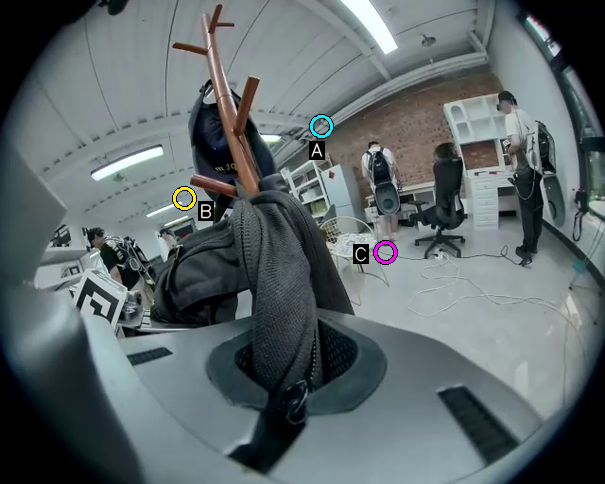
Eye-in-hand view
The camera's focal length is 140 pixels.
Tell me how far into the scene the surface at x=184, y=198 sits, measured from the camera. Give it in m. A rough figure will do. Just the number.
3.6
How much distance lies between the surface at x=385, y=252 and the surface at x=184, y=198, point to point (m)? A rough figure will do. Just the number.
5.4
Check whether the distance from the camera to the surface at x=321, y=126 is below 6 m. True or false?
true
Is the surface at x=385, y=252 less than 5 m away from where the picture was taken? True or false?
true
